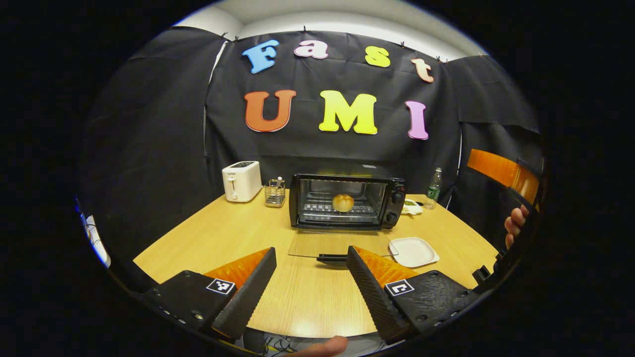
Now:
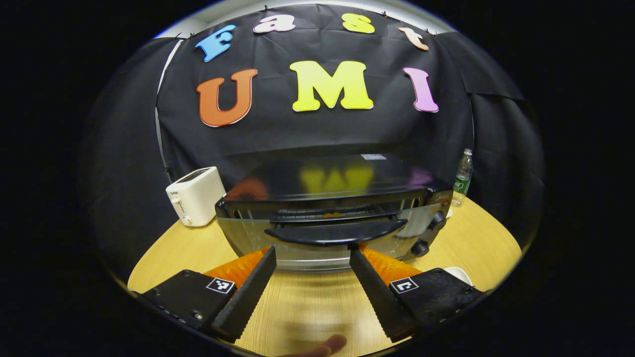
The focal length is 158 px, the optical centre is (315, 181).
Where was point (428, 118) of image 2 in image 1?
[419, 143]
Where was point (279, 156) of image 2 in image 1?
[304, 161]
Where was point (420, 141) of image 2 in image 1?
[409, 160]
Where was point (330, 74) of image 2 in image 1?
[348, 104]
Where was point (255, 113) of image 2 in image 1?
[290, 127]
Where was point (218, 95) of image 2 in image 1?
[262, 107]
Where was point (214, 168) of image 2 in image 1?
[257, 162]
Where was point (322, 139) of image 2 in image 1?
[337, 153]
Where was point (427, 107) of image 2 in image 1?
[419, 135]
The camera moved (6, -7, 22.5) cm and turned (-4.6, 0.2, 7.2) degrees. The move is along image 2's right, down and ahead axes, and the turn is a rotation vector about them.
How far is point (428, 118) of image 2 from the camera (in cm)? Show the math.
Match in image 1: (419, 143)
Lens distortion: too large to triangulate
Estimated depth ≈ 52.2 cm
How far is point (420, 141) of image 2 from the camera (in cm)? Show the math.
Match in image 1: (409, 160)
Lens distortion: too large to triangulate
Estimated depth ≈ 56.2 cm
